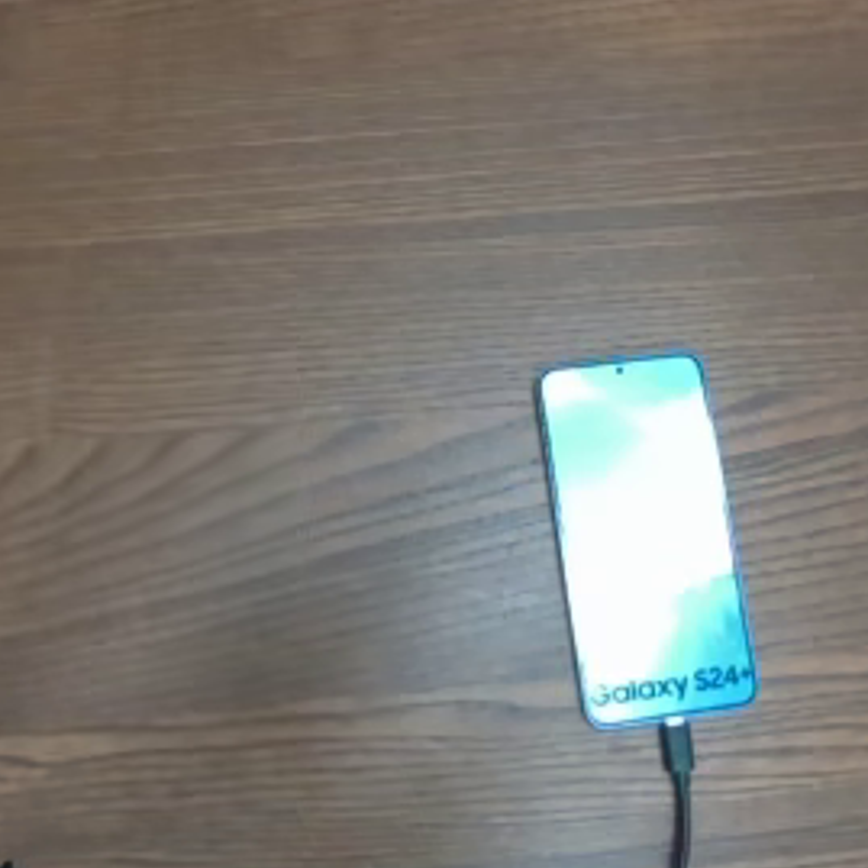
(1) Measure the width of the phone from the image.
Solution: I'd say 7.5cm.
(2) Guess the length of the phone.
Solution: 15.7cm, roughly.
